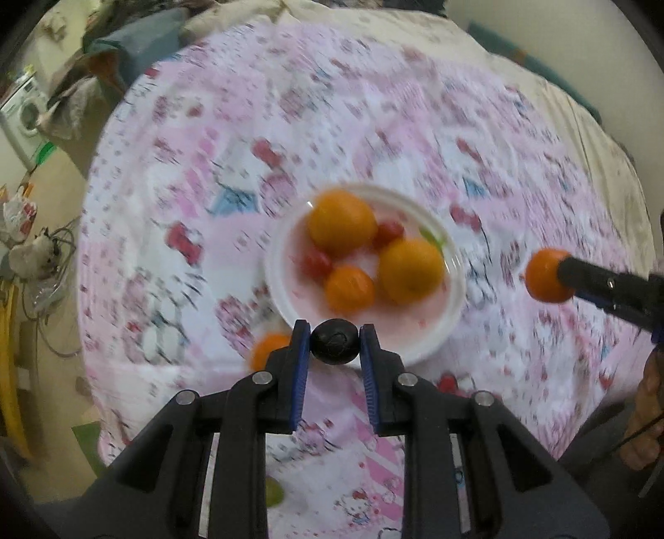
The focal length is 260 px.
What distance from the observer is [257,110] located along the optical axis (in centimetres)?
34.2

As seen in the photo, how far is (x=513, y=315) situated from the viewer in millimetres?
247

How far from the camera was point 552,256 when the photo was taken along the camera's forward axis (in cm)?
12.0

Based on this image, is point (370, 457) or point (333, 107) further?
point (333, 107)

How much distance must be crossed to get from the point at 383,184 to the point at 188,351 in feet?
0.930

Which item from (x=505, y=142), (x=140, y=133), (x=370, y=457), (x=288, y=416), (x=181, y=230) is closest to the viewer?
(x=288, y=416)

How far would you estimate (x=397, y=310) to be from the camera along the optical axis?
9.44 inches

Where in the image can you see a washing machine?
[24, 111]

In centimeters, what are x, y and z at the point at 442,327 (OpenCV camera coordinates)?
(10.1, 5.7, 21.8)

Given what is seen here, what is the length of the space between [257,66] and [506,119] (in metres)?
0.591

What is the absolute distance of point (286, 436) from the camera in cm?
17.4

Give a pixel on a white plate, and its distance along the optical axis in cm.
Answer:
(419, 332), 22.5 cm

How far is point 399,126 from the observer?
363mm

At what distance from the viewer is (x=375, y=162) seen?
1.052ft

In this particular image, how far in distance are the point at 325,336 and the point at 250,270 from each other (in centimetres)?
14.1

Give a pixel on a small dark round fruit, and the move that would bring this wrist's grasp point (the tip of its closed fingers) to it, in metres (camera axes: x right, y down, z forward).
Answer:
(335, 345), offset (0.001, 0.001, -0.020)

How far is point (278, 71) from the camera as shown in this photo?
0.374m

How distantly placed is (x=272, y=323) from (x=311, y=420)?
92mm

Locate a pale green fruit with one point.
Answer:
(273, 493)

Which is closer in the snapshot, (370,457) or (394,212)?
(370,457)

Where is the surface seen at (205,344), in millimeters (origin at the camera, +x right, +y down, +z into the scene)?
(-106, 65, 186)
